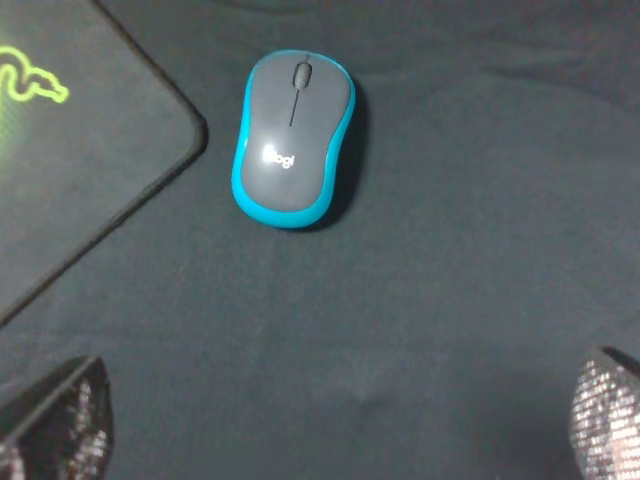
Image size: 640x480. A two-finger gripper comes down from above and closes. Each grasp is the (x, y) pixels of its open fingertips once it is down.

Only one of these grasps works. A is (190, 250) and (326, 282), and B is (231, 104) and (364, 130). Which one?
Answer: B

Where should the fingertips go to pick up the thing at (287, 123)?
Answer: [[223, 131], [364, 151]]

